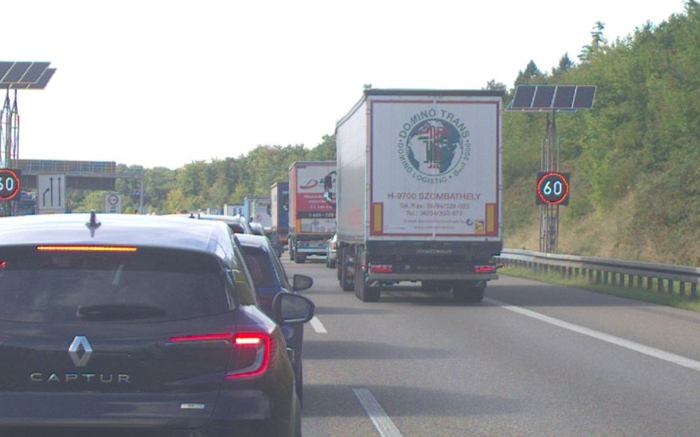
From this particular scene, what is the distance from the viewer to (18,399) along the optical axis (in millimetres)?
9776

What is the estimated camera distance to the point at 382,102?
4628cm

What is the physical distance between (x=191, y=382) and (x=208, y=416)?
150 millimetres

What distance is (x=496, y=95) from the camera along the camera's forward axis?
152 ft

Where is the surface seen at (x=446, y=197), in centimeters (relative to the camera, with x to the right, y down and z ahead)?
(177, -37, 4638)

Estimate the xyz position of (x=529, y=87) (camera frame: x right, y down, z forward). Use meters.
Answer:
(3.29, -2.40, 46.38)

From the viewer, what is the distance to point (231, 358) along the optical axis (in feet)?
32.5

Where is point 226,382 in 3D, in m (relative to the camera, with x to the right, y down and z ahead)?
(-0.49, 0.64, 9.88)

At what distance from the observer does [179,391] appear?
9.81m

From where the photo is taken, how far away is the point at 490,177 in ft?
152

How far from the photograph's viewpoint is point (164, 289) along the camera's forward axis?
32.8 feet

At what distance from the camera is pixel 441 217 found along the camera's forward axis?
4636cm

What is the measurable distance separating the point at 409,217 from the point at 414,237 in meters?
0.46

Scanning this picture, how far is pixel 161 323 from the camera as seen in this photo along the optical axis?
9.83 m
